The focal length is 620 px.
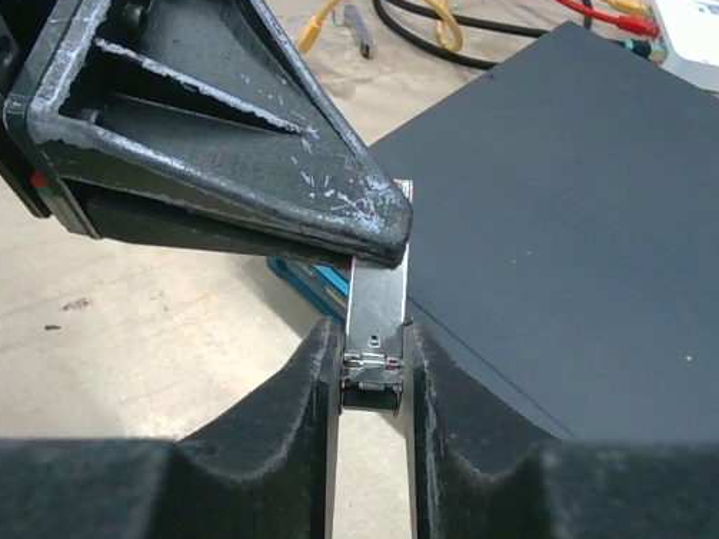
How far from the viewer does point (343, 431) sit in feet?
1.00

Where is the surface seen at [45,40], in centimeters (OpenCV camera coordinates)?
(-6.5, -4.7, 12.9)

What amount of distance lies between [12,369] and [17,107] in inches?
9.43

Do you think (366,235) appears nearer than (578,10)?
Yes

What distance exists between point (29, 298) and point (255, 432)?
12.32 inches

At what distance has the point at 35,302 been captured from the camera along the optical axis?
34.4 centimetres

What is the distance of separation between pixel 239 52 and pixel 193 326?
211mm

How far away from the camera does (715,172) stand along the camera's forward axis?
359mm

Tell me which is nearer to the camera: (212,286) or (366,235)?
(366,235)

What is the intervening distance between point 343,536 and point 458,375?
19.8 centimetres

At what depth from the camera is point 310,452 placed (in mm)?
73

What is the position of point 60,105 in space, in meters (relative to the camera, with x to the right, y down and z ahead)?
(-0.060, -0.033, 0.126)

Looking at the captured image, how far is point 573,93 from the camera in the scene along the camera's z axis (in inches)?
15.70

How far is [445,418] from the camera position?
0.281 ft

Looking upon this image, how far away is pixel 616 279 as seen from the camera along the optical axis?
1.017ft

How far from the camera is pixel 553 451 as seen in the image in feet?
0.12

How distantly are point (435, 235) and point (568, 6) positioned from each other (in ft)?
0.95

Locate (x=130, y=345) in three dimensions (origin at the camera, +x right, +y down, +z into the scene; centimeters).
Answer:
(-12.0, 4.0, 32.9)

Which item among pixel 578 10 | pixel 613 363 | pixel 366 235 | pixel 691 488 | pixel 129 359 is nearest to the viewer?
pixel 691 488

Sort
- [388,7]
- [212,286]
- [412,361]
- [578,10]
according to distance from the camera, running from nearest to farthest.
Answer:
[412,361], [212,286], [578,10], [388,7]

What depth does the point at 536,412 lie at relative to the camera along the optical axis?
26.5 cm

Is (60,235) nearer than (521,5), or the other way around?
(60,235)

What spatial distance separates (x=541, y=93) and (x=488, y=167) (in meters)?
0.08
